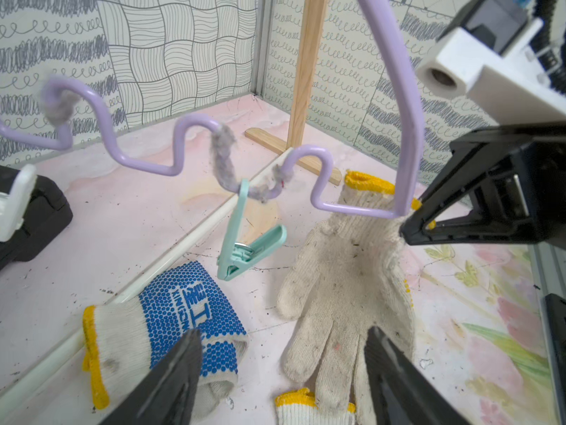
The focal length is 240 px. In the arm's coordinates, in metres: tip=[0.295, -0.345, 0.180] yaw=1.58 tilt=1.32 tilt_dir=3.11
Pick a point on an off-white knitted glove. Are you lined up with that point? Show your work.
Off-white knitted glove: pixel (342, 288)
Spot straight below the gripper: (253, 423)
Error right in the image ≈ 0.082 m
Error up in the image ≈ 0.096 m
Image right, in the arm's axes = (cos(yaw), sin(yaw)) = (cos(1.58), sin(1.58)) = (-0.009, 1.000)
Image up, in the arm's axes = (-sin(yaw), cos(yaw)) = (-1.000, -0.009)
Move = error right × image right + error up × image up = 0.082 × (-0.009, 1.000) + 0.096 × (-1.000, -0.009) = (-0.097, 0.081) m
Goal = tip + move = (0.295, -0.345) + (-0.097, 0.081) = (0.198, -0.264) m
Distance to move = √((-0.097)² + 0.081²) = 0.126 m
Lined up (within 0.02 m)? 0.126 ≥ 0.02, so no
